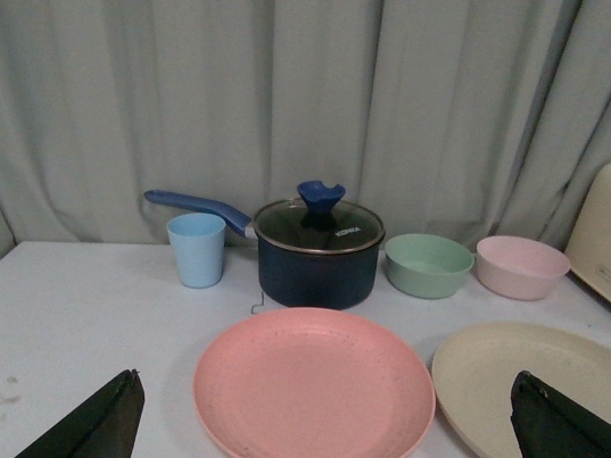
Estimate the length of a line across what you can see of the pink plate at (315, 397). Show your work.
Actual size ≈ 22.1 cm
Edge pixels: (195, 397), (434, 397)
Apparent size = 434 - 195 = 239 px
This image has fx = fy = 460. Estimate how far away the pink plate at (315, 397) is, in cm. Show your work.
Depth = focal length * actual size / apparent size = 460 * 22.1 / 239 = 42.5 cm
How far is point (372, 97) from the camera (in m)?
0.570
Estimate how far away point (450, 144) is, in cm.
61.4
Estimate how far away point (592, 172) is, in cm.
61.7
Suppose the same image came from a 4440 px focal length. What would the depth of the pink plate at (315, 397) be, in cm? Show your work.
Depth = focal length * actual size / apparent size = 4440 * 22.1 / 239 = 410.6 cm
